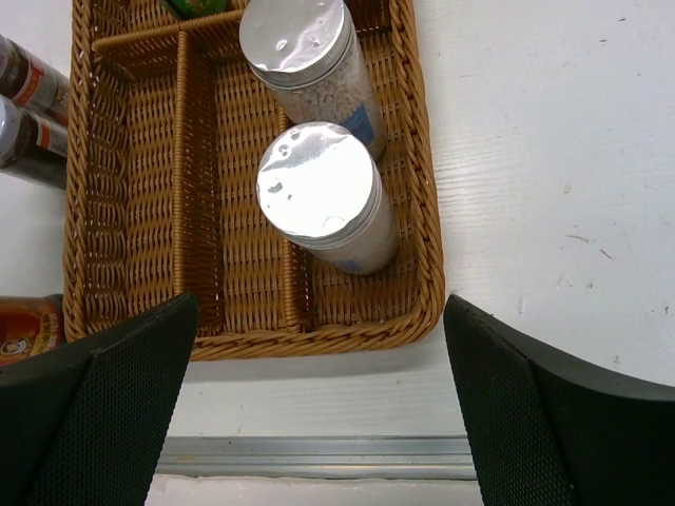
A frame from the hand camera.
Q: Can you tell how far the surface at <469, 226> is from the camera? A rough figure will do. Answer in a sentence.
A: In camera coordinates, the surface at <469, 226> has a depth of 328 millimeters.
Q: Depth-wise, the surface at <92, 417> or the surface at <326, 78>: which comes first? Answer in a sentence.
A: Of the surface at <92, 417> and the surface at <326, 78>, the lower depth value goes to the surface at <92, 417>.
Q: Work out how far the surface at <448, 368> is from the camera's viewpoint. A rough figure will do. Answer in a sentence.
A: From where the picture was taken, the surface at <448, 368> is about 318 millimeters away.
Q: If I drew a straight line from the surface at <113, 30> to the surface at <571, 41>, how long would it be? A rough figure will do. Reply in plain English.
A: Straight-line distance, the surface at <113, 30> to the surface at <571, 41>: 413 millimeters.
Q: Which one is deeper in the image, the surface at <113, 30> or the surface at <571, 41>? Answer in a sentence.
A: Comparing the surface at <113, 30> and the surface at <571, 41>, the more distant object is the surface at <113, 30>.
Q: Along the viewing direction, how far away is the surface at <344, 185>? A rough figure will do. Answer in a sentence.
A: The surface at <344, 185> appears at a camera distance of 186 millimeters.
